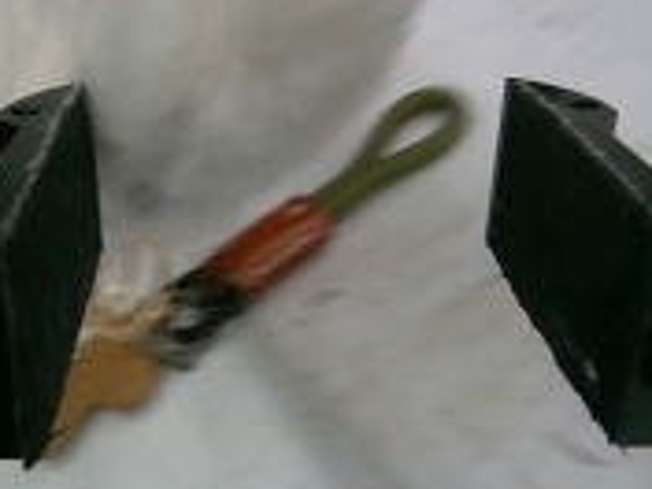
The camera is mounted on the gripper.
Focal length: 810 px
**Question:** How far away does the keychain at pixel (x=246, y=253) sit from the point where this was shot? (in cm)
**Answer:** approx. 23.3 centimetres

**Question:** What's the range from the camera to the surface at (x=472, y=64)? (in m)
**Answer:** approx. 0.286 metres

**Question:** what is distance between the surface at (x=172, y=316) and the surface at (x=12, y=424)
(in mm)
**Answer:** approx. 153 millimetres

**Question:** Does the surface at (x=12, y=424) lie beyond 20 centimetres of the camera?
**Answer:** no

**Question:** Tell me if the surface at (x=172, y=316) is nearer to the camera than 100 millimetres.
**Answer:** no

